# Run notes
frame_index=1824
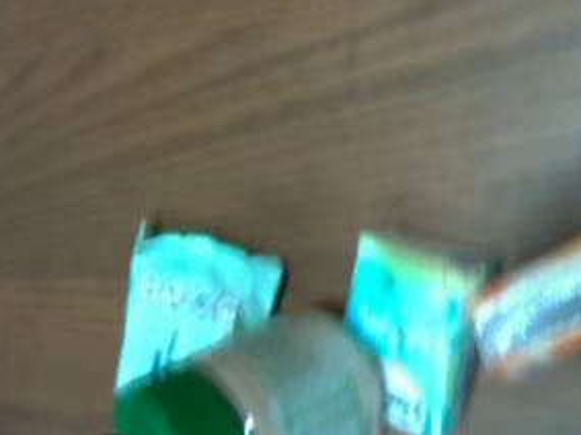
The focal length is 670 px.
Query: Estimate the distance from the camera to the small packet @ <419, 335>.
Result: Approx. 24.6 centimeters.
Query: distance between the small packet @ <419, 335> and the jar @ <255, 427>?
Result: Approx. 6.8 centimeters.
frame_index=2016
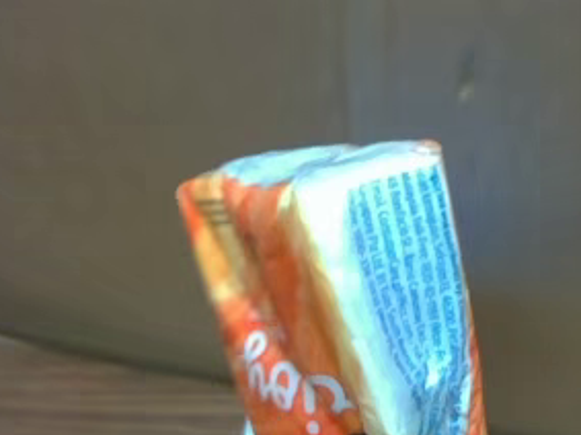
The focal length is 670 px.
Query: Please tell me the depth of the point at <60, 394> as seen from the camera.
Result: Approx. 42.8 centimeters.
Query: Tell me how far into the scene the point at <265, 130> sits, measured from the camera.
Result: Approx. 28.7 centimeters.
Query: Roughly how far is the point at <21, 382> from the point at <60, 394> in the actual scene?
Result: Approx. 2.9 centimeters.
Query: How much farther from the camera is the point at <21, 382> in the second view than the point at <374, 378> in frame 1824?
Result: 18.2 centimeters.
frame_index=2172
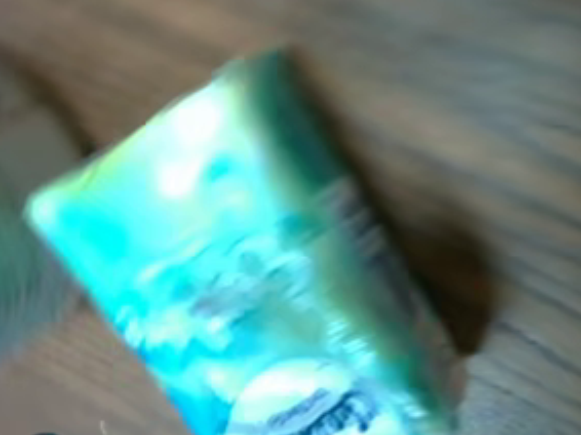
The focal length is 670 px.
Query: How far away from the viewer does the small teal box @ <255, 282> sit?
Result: Approx. 11.3 centimeters.
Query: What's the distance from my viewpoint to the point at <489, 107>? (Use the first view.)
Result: Approx. 25.5 centimeters.
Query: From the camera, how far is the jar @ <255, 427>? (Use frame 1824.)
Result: Approx. 22.8 centimeters.
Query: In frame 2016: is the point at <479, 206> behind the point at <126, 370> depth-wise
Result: No.
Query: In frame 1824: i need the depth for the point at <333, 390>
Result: Approx. 24.6 centimeters.
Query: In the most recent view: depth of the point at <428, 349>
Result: Approx. 11.8 centimeters.
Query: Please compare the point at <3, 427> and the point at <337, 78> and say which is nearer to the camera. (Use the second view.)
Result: The point at <337, 78>.
